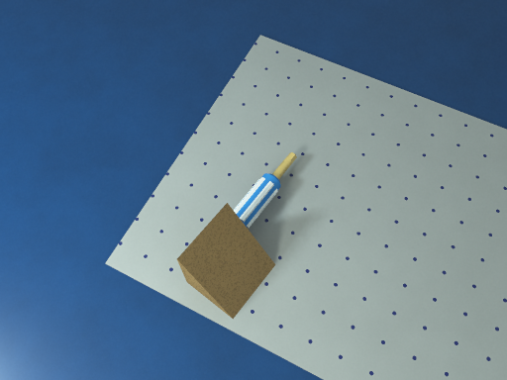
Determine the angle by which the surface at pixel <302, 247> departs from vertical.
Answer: 90 deg
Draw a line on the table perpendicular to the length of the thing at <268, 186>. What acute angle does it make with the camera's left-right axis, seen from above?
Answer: 37 deg
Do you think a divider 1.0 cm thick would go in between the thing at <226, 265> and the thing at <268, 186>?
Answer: No
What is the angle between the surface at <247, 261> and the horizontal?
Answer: 50 deg
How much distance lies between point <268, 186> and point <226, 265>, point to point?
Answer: 10.1 cm
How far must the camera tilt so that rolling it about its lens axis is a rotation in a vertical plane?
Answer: 63 deg
